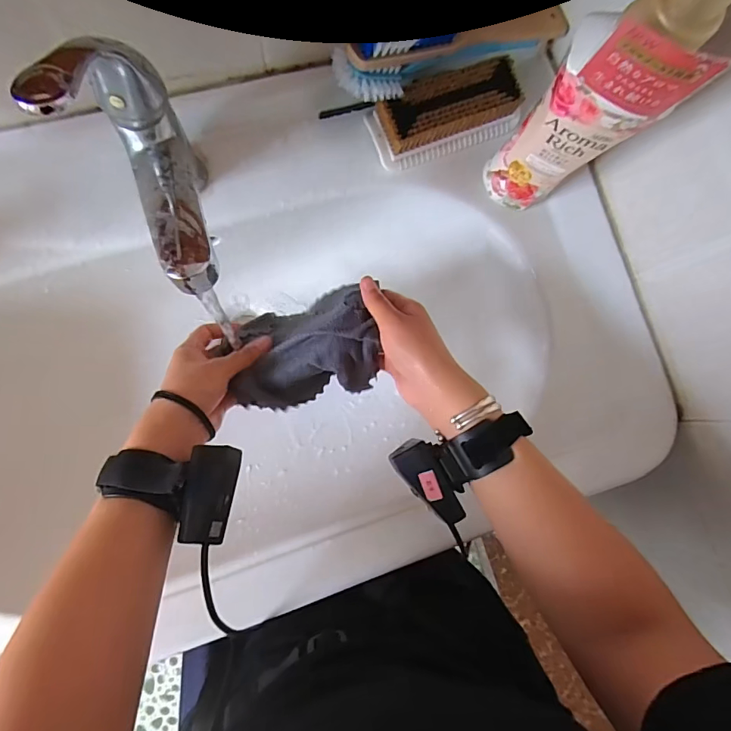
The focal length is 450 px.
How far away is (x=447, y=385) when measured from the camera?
35.0cm

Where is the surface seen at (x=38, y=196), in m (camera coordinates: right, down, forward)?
(-0.294, -0.152, 0.409)

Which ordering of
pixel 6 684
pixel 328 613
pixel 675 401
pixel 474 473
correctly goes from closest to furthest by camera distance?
pixel 6 684 < pixel 474 473 < pixel 328 613 < pixel 675 401

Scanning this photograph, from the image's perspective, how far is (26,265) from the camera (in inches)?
16.58

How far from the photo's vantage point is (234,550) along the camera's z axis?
0.417 meters

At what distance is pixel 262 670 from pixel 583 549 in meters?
0.257

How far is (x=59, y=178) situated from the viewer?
0.409 meters

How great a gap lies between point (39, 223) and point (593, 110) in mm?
469

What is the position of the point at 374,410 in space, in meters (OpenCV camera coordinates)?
(0.010, 0.053, 0.537)

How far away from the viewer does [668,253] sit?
0.416 meters

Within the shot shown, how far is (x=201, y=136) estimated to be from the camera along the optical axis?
44.0 centimetres

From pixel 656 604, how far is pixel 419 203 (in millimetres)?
414

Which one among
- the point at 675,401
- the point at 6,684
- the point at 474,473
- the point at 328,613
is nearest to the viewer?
the point at 6,684

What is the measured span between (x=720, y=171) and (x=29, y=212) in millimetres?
580

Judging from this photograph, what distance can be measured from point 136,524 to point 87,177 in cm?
31.5

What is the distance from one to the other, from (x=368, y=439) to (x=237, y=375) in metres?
0.177

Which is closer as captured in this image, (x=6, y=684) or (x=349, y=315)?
(x=6, y=684)

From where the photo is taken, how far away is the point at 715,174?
13.98 inches

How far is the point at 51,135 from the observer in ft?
1.302

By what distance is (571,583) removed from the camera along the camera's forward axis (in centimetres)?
29.2

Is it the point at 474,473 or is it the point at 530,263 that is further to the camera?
the point at 530,263

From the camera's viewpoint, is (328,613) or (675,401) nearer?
(328,613)

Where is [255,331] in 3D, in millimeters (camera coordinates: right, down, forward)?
(-106, -33, 440)
